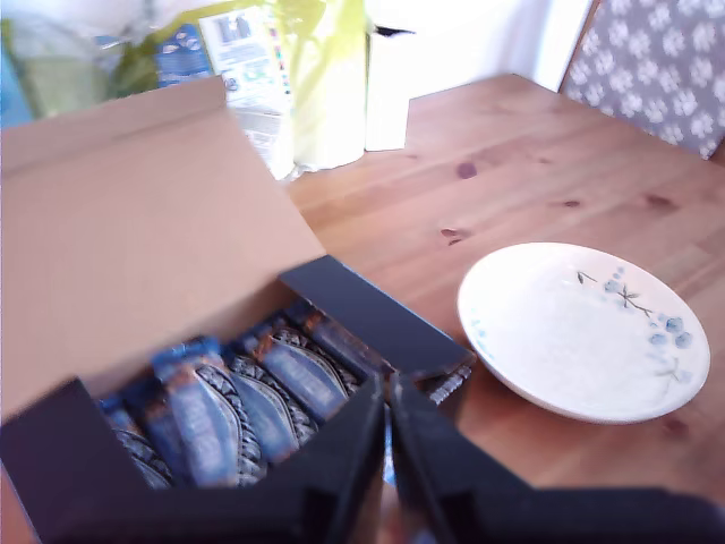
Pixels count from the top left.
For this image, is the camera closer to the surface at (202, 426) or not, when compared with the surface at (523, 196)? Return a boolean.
true

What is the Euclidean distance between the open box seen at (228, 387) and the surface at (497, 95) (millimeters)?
747

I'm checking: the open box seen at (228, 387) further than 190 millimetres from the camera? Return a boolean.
true

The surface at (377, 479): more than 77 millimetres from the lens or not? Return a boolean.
true

